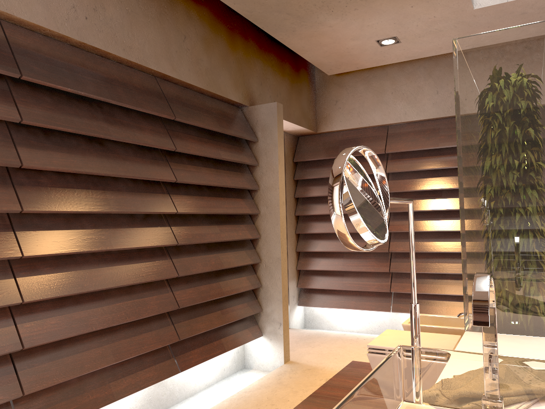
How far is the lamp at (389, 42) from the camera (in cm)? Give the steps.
Edges: (378, 44), (399, 39)
True span ≈ 17.5 cm
Span in the image = √((399 - 378)² + (44 - 39)²) = 22 px
Focal length ≈ 470 px
Depth = focal length × true span / span in the image = 470 × 17.5 / 22 = 373.9 cm
